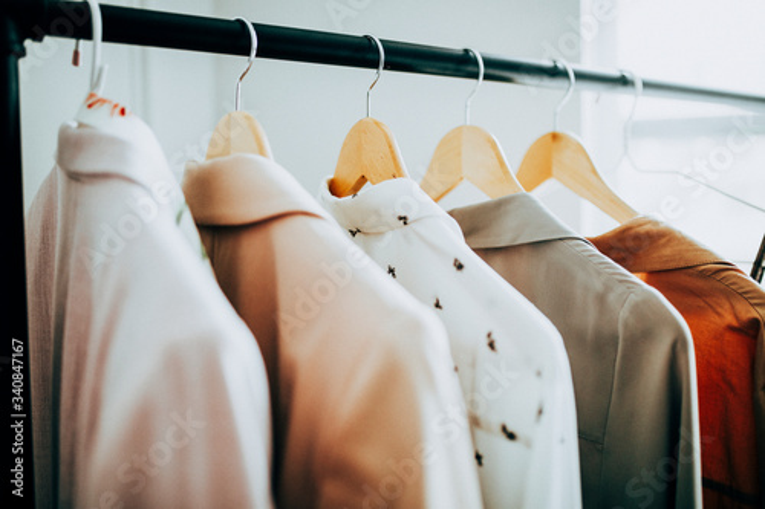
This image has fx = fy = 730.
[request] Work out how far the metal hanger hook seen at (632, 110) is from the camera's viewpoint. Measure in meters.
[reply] 0.830 m
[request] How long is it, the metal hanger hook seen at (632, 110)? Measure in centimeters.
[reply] 9.1 cm
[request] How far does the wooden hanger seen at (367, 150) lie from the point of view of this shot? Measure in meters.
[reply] 0.680 m
